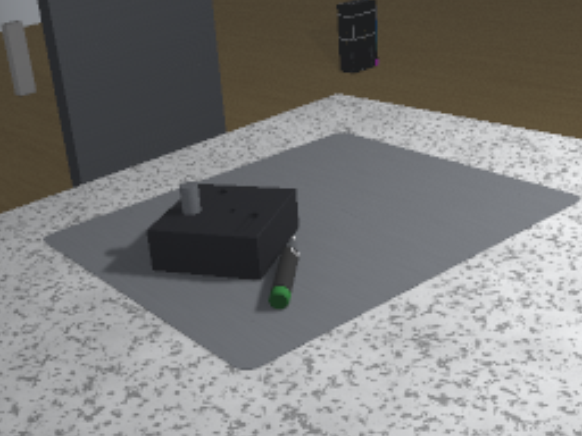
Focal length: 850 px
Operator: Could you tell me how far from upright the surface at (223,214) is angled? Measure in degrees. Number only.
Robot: 90
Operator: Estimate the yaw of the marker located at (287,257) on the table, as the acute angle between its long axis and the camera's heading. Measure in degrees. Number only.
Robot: 8
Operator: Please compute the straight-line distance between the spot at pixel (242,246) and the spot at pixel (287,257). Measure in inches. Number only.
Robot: 1.3
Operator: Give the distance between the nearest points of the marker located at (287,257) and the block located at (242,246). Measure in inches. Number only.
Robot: 0.2
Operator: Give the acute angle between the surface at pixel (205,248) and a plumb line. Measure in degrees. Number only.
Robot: 0
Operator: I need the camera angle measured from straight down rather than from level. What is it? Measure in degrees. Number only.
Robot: 66
